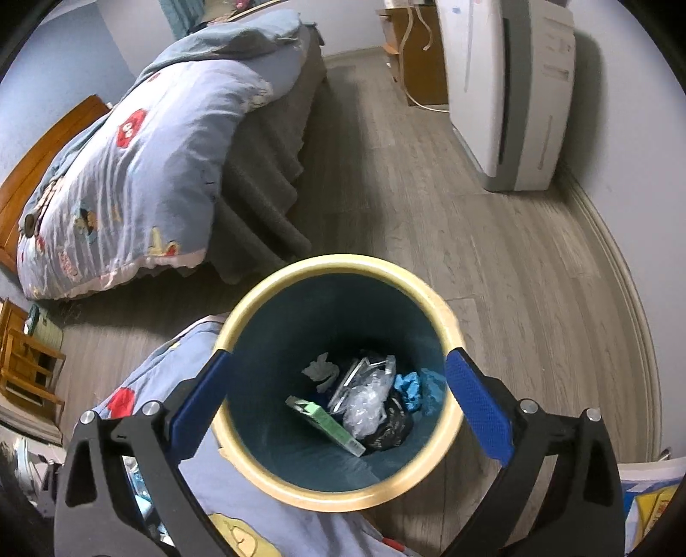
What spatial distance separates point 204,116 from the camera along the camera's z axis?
23.9 cm

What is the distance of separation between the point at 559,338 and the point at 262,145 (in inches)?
28.58

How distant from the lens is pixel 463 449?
0.353m

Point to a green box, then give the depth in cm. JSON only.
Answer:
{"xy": [325, 421], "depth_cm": 32.1}

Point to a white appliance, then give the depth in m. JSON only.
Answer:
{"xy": [506, 85], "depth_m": 0.357}

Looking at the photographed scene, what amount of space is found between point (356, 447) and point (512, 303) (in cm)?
40.6

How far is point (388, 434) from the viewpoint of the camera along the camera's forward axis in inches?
13.76

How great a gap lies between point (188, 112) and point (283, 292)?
0.851 feet

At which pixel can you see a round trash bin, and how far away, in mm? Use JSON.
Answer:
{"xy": [455, 333], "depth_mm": 213}

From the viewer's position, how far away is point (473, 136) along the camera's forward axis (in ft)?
1.967

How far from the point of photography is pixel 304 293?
31.4cm

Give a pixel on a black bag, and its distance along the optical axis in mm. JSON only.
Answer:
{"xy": [392, 424], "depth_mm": 357}

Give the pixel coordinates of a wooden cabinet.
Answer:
(422, 47)

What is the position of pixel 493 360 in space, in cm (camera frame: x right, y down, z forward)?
(28.8, 15.0, 41.8)

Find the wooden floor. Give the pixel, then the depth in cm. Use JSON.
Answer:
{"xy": [493, 257], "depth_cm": 52.3}

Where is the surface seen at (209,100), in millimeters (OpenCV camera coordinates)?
(-163, -227, 243)

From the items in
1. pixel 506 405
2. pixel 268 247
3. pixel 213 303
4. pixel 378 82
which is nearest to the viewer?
pixel 506 405

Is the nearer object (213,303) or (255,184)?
(255,184)

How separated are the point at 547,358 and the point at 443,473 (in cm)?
29.1

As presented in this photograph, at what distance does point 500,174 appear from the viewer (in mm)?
563

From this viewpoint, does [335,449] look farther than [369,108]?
No

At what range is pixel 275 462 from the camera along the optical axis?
0.233m

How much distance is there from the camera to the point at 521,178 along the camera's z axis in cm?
55.7
